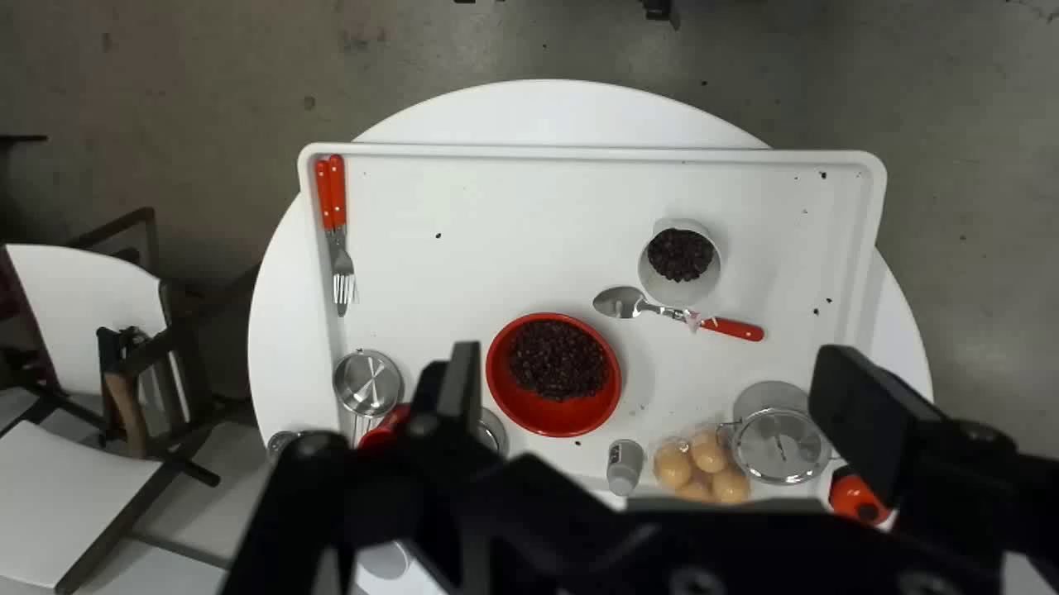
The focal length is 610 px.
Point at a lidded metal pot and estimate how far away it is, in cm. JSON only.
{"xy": [781, 447], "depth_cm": 66.5}
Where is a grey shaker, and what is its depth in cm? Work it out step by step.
Position in the image: (625, 464)
Edge pixels: (621, 496), (629, 439)
Apparent size = sqrt((629 - 621)^2 + (496 - 439)^2) = 58 px
Actual size: about 7.2 cm
Distance = focal length * actual size / apparent size = 610 * 7.2 / 58 = 75.7 cm
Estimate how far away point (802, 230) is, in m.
0.65
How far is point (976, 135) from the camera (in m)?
1.23
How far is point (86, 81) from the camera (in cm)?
174.9
